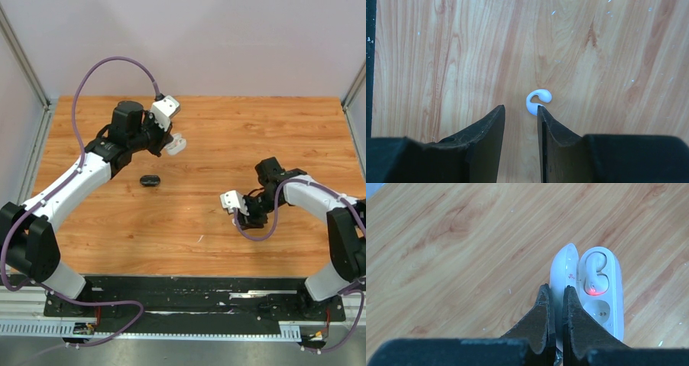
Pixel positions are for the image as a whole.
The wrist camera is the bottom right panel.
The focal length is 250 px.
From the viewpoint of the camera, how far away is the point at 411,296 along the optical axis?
41.2 centimetres

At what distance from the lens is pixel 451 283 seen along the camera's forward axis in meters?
0.402

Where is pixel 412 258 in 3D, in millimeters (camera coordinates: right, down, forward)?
(-177, -27, 424)

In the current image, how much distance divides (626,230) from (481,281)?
0.747 feet

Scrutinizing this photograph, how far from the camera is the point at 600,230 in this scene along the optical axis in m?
0.366

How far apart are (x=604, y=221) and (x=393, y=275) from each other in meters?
0.336

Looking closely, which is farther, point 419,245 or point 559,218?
point 419,245

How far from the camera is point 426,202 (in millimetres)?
439

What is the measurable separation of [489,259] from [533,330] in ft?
1.044

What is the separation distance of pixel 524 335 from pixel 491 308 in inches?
12.01

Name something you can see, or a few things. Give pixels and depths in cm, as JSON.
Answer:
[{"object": "white charging case", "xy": [615, 295], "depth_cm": 14.4}]

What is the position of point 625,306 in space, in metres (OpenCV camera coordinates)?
(0.136, 0.045, 0.338)

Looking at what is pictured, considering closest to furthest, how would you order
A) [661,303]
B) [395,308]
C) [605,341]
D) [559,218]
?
[605,341]
[661,303]
[559,218]
[395,308]

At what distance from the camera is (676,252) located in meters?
0.335

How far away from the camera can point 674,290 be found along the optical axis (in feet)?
1.073

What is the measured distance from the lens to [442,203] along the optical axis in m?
0.432

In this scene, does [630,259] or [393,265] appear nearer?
[630,259]

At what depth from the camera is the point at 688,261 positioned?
0.329 m
